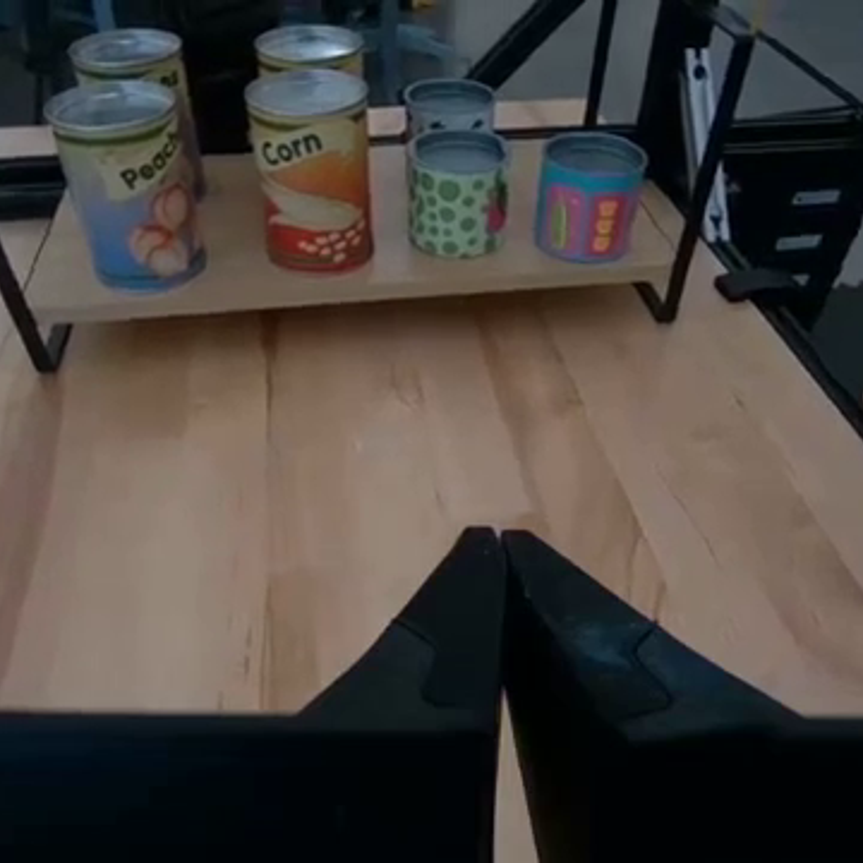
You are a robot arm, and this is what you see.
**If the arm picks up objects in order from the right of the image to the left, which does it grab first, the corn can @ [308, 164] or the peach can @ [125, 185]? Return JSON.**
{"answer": "the corn can"}

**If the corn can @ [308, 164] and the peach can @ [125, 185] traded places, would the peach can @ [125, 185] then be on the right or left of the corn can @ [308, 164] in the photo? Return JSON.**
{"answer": "right"}

